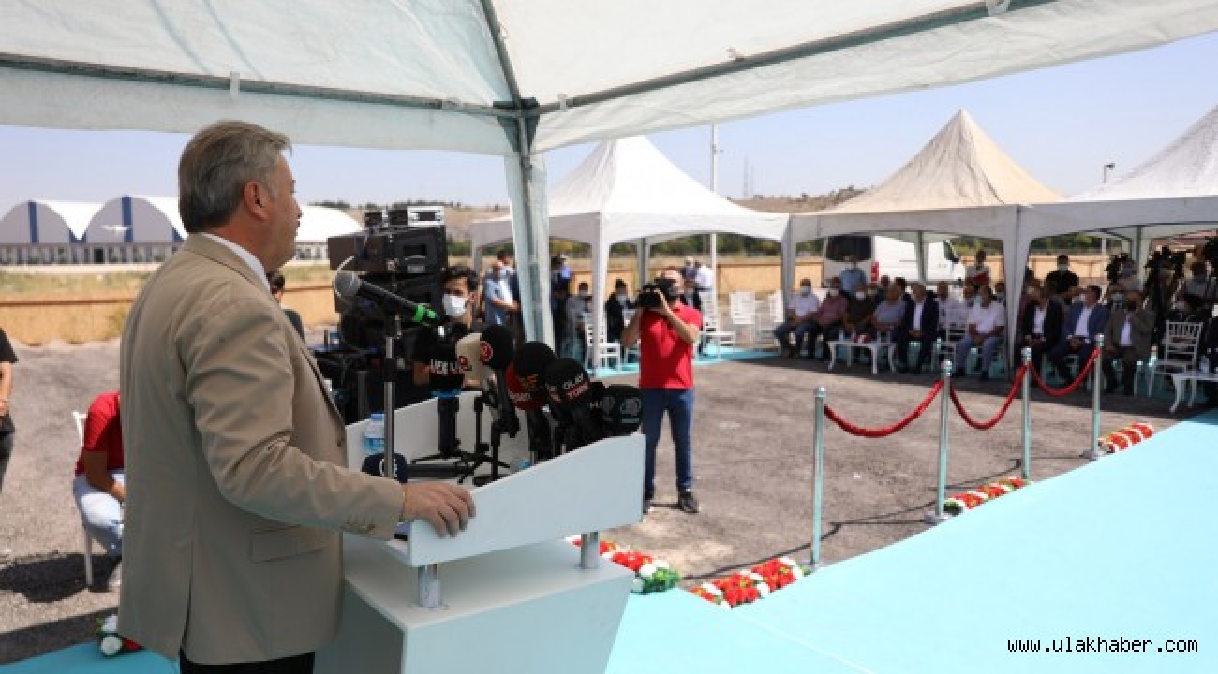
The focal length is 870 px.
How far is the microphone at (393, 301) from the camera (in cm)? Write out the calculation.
Edges: (334, 277), (436, 323)
Real size across the view ≈ 26.8 cm
Apparent size = sqrt((436 - 334)^2 + (323 - 277)^2) = 112 px
Distance from the camera = focal length * real size / apparent size = 870 * 26.8 / 112 = 208.2 cm
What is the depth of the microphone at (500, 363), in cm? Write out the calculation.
Edges: (499, 325), (502, 433)
Real size across the view ≈ 29.9 cm
Apparent size = sqrt((502 - 499)^2 + (433 - 325)^2) = 108 px
Distance from the camera = focal length * real size / apparent size = 870 * 29.9 / 108 = 240.9 cm
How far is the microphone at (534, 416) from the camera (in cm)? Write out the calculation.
Edges: (511, 361), (545, 460)
Real size across the view ≈ 28.5 cm
Apparent size = sqrt((545 - 511)^2 + (460 - 361)^2) = 105 px
Distance from the camera = focal length * real size / apparent size = 870 * 28.5 / 105 = 236.1 cm
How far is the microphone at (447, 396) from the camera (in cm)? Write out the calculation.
Edges: (446, 340), (446, 457)
Real size across the view ≈ 34.8 cm
Apparent size = 457 - 340 = 117 px
Distance from the camera = focal length * real size / apparent size = 870 * 34.8 / 117 = 258.8 cm
